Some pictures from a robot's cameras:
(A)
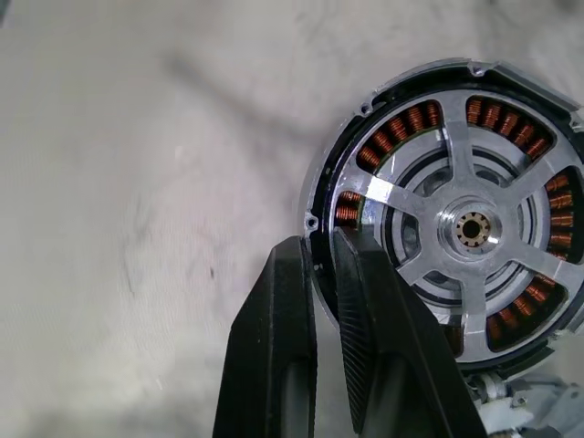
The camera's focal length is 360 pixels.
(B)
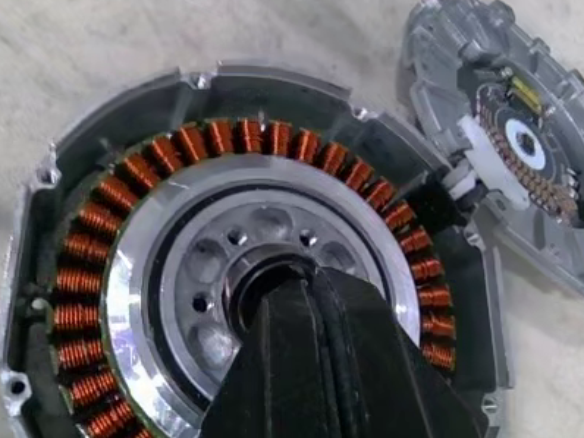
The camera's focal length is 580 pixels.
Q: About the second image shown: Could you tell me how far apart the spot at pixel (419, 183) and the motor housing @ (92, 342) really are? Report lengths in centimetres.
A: 8.4
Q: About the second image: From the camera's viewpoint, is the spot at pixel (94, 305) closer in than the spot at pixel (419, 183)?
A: Yes.
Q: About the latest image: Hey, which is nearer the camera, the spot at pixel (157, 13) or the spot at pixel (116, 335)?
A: spot at pixel (116, 335)
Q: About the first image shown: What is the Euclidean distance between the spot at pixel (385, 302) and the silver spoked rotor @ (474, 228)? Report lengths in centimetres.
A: 5.0
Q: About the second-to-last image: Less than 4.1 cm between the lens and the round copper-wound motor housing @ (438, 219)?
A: No.
